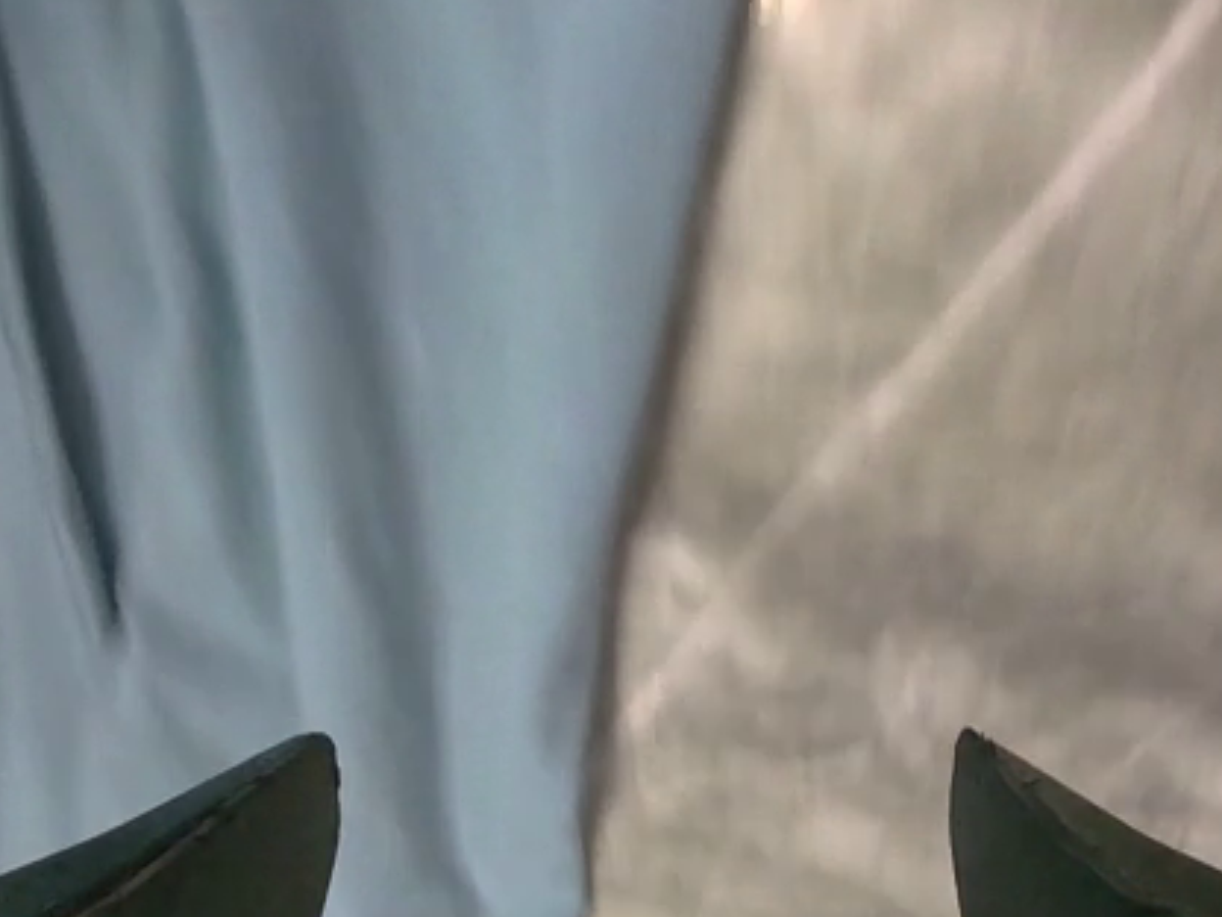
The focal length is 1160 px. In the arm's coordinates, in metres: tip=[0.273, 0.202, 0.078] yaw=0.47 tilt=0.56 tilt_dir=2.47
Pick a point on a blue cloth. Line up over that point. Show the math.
Blue cloth: pixel (195, 280)
Where the gripper would land: (746, 592)
Error right in the image ≈ -0.103 m
Error up in the image ≈ 0.053 m
Image right, in the arm's axes = (cos(yaw), sin(yaw)) = (cos(0.47), sin(0.47)) = (0.892, 0.453)
Image up, in the arm's axes = (-sin(yaw), cos(yaw)) = (-0.453, 0.892)
Move = error right * image right + error up * image up = -0.103 * (0.892, 0.453) + 0.053 * (-0.453, 0.892) = (-0.116, 0.001) m
Target = tip + move = (0.273, 0.202) + (-0.116, 0.001) = (0.157, 0.203) m
Distance to move = sqrt((-0.116)^2 + 0.001^2) = 0.116 m
Lined up before the move (within 0.02 m)? 0.116 >= 0.02, so no
